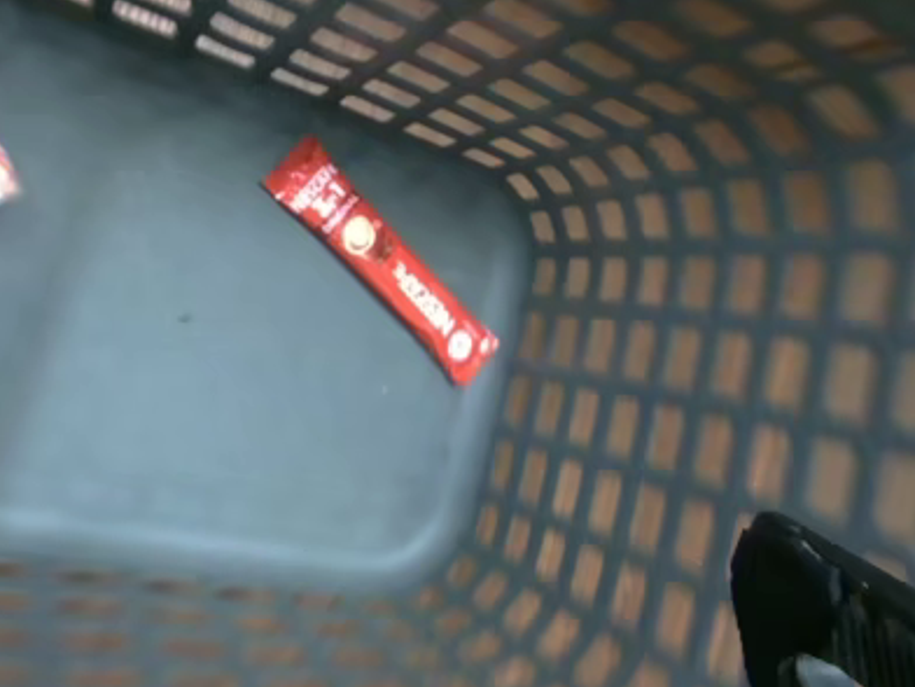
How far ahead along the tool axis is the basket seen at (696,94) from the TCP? 0.218m
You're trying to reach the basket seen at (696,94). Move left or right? Right
